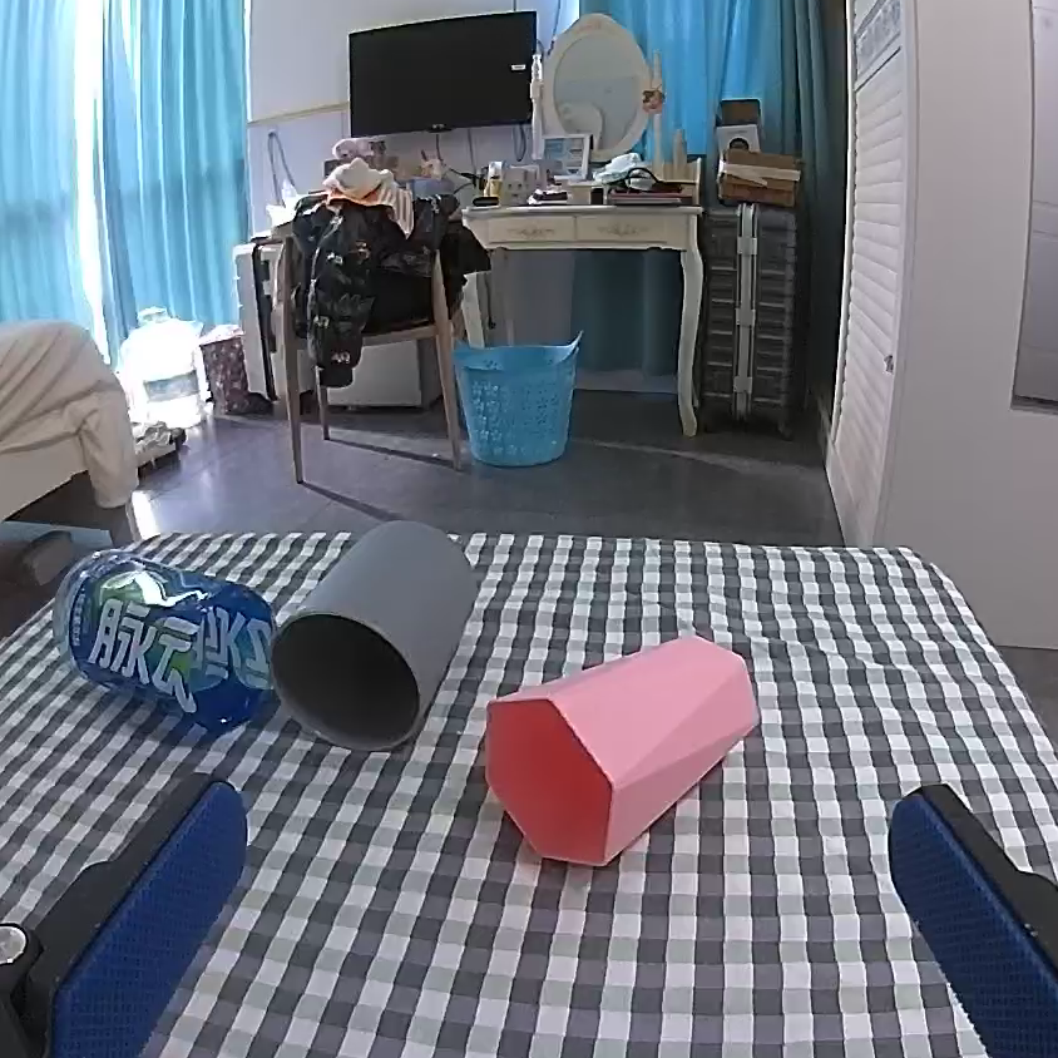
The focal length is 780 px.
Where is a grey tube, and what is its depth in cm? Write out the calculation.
Pixel: (359, 666)
Edge pixels: (320, 734), (424, 527)
Span in pixels = sqrt((424 - 320)**2 + (734 - 527)**2) = 232 px
Physical span ~ 10.9 cm
Distance from the camera = focal length * physical span / span in pixels = 780 * 10.9 / 232 = 36.6 cm
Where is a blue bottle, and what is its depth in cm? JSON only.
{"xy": [157, 631], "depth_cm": 30.3}
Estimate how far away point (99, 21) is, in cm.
251.8
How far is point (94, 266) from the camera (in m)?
3.02
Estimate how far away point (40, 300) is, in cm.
274.0
